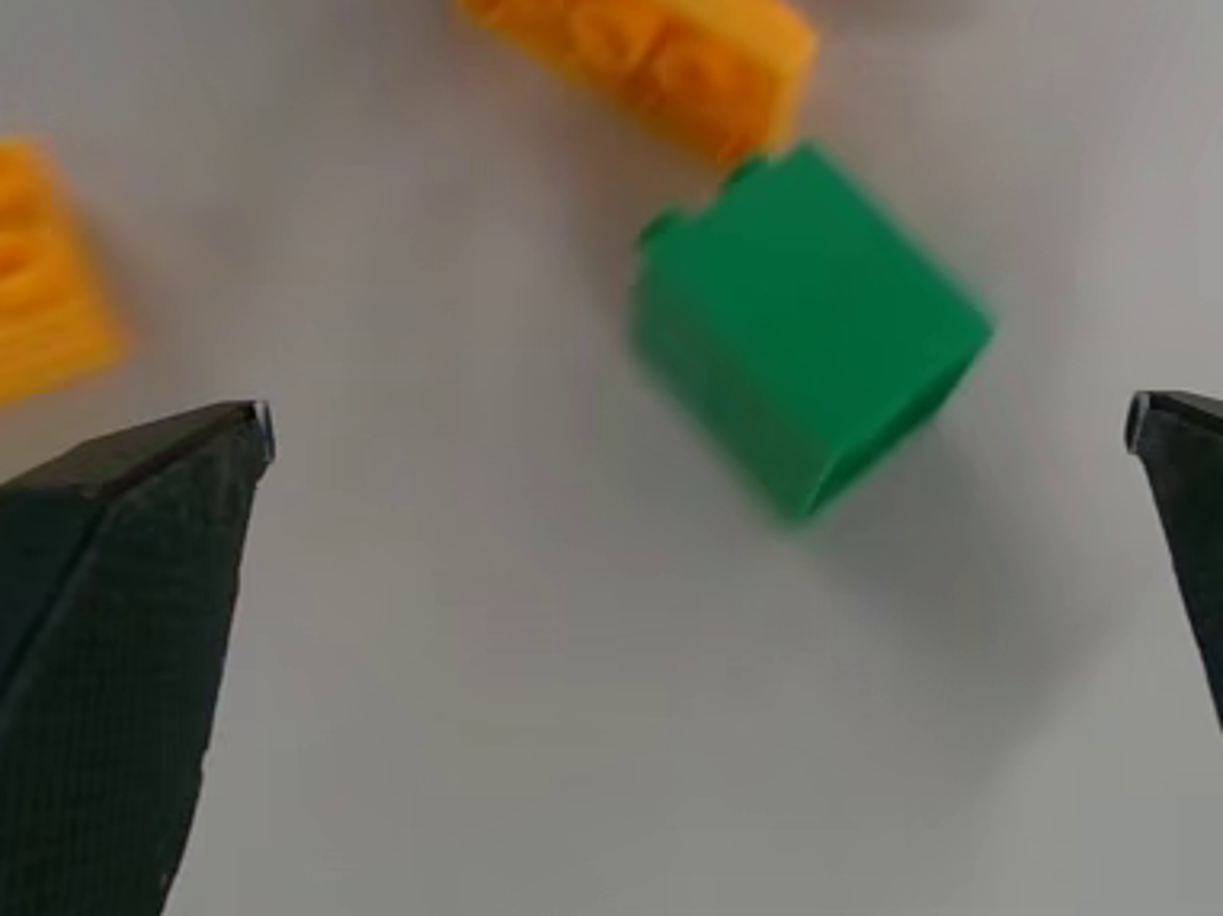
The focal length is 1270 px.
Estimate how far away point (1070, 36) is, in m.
0.227
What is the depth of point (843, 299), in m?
0.164
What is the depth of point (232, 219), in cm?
19.8
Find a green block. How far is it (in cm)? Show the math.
Pixel: (798, 321)
Edges: (693, 409), (895, 225)
Apparent span = sqrt((895 - 693)^2 + (409 - 225)^2) = 273 px
Real span ≈ 3.8 cm
Depth = focal length * real span / apparent span = 1270 * 3.8 / 273 = 17.7 cm
